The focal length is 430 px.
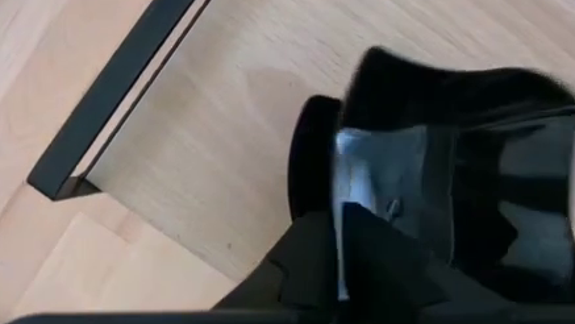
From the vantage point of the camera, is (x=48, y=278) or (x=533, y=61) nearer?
(x=533, y=61)

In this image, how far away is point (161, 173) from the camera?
0.546 feet

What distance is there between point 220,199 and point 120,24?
21.4 centimetres

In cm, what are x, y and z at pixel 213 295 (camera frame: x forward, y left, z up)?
(31.2, 5.3, -9.6)

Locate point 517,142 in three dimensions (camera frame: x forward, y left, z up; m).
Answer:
(0.137, -0.075, 0.006)

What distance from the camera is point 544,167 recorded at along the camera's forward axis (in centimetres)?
13.9

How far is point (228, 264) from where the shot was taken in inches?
6.55

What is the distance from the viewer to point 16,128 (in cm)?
31.2

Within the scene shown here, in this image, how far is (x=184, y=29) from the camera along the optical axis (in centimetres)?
17.0

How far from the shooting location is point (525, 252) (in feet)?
0.445

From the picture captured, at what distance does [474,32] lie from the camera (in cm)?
16.9

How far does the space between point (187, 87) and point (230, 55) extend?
0.070 ft

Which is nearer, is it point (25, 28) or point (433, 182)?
point (433, 182)

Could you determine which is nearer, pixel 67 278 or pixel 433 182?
pixel 433 182

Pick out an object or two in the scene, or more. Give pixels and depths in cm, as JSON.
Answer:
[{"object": "glossy black lobed mini plate", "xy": [465, 186], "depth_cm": 13.6}]

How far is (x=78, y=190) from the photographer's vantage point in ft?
0.510

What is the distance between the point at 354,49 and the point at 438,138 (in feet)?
0.183
